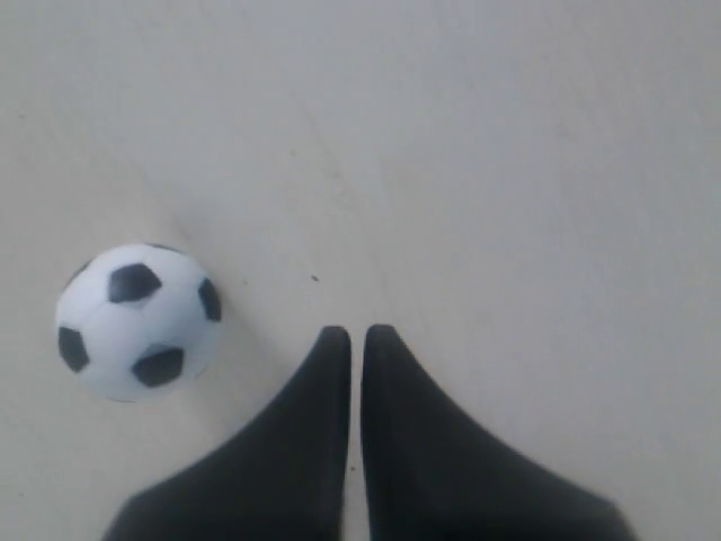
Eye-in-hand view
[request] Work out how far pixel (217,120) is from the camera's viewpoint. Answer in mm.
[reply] 130
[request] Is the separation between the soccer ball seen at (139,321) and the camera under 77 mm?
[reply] no
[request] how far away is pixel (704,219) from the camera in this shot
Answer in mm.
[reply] 124
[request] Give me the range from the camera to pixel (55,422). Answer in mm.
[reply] 176
